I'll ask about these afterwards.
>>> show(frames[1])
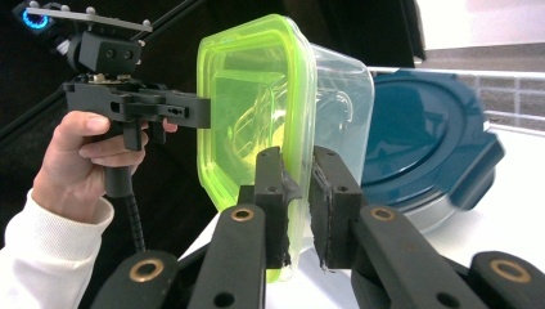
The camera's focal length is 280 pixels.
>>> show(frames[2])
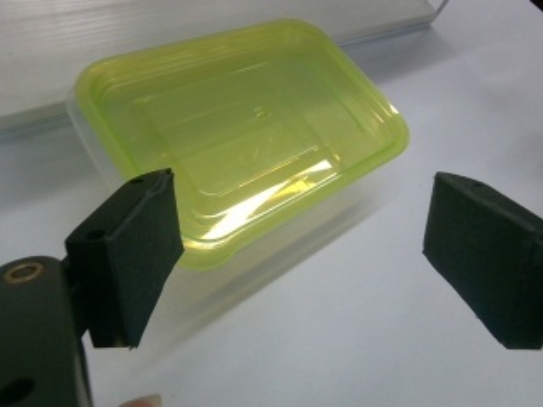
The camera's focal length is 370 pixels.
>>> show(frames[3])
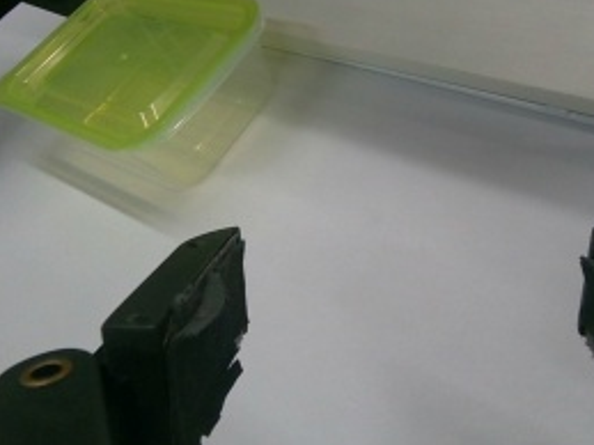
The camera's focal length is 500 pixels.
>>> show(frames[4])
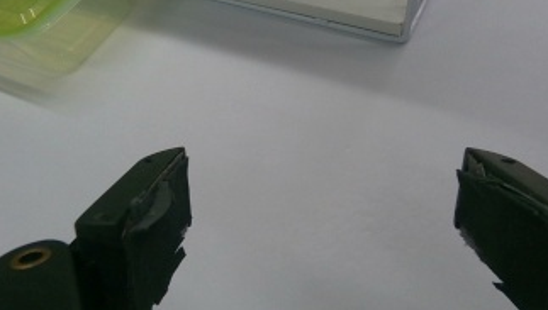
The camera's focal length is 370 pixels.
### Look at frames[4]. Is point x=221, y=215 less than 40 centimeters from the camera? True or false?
true

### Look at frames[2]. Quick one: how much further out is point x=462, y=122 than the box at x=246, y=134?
~12.7 centimeters

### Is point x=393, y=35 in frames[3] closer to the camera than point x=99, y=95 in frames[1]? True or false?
false

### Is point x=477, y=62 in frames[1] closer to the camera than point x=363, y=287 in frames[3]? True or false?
false

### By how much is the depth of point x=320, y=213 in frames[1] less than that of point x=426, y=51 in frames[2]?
26.2 centimeters

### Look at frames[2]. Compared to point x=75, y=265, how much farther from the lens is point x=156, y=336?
~9.1 centimeters

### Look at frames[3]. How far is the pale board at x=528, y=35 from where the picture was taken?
~22.7 centimeters

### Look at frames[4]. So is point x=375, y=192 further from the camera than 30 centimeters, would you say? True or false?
false

